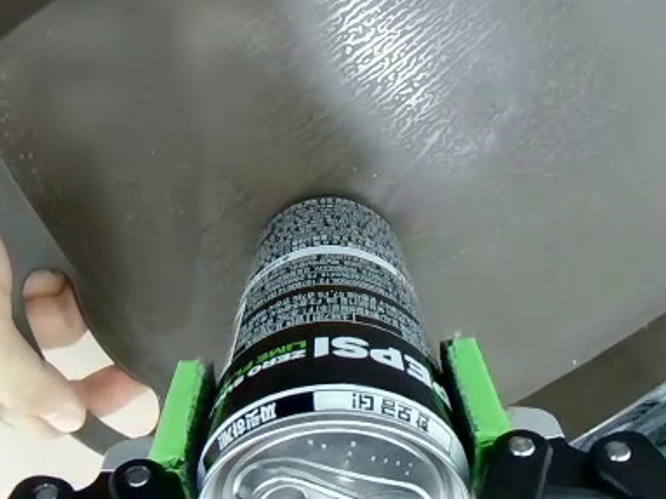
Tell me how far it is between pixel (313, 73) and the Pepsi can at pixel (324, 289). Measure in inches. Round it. 4
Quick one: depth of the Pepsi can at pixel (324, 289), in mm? 163
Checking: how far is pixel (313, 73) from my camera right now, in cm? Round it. 22
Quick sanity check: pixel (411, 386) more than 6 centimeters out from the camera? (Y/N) Y.
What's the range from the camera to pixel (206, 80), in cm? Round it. 22
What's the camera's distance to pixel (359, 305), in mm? 155
